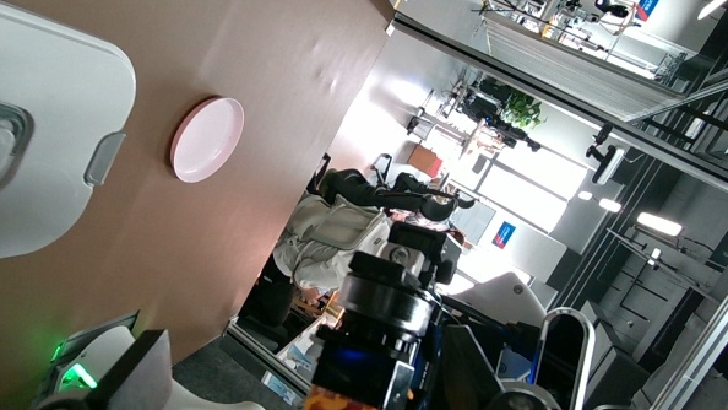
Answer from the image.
Operator: What left-right shift would put the TCP in line with the box at pixel column 17, row 141? No need to be exact. Say it as you would aloud.
Robot: left by twenty-seven centimetres
Operator: Teleop question: on the wrist feed, do I drive up or down to aim at the box at pixel column 17, row 141?
Robot: up
Operator: Determine the axial distance between the fingertips and the box at pixel column 17, row 141. No need to be exact. Say it as you would aloud.
Robot: twenty-five centimetres
